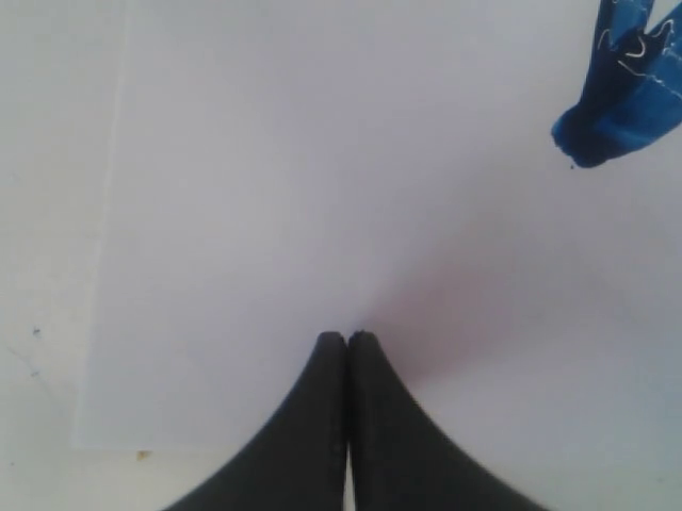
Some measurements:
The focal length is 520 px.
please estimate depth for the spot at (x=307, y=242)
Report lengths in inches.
around 5.2 inches
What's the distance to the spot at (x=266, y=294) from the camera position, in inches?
around 5.1 inches
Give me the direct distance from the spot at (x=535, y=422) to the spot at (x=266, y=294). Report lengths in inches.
around 3.0 inches
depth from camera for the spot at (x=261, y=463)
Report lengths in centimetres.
around 6.9 centimetres
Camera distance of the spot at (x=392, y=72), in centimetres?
around 13.7 centimetres
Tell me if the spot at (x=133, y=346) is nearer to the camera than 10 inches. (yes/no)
yes
